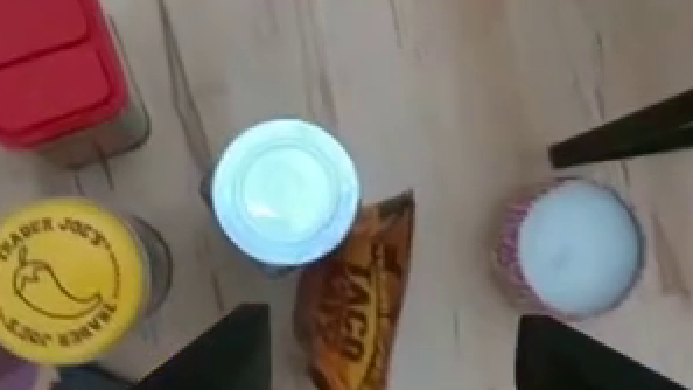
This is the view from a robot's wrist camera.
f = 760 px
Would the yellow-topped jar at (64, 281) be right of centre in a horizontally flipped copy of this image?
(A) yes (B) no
(A) yes
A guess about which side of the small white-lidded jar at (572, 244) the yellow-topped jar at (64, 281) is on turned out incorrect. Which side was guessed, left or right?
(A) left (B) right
(B) right
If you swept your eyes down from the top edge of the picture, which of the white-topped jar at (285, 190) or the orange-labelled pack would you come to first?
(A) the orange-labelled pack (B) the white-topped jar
(B) the white-topped jar
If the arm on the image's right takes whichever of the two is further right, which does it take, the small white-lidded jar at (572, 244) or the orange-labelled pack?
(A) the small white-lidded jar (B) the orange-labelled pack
(A) the small white-lidded jar
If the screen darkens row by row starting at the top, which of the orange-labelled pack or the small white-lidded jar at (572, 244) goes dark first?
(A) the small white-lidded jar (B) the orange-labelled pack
(A) the small white-lidded jar
